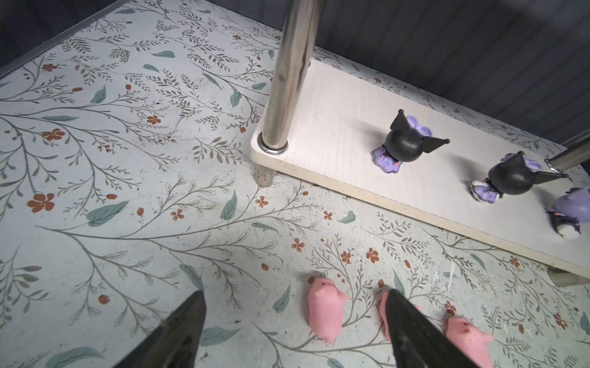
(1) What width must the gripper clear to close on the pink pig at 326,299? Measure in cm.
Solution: 3.1
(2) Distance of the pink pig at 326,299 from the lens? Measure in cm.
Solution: 18.4
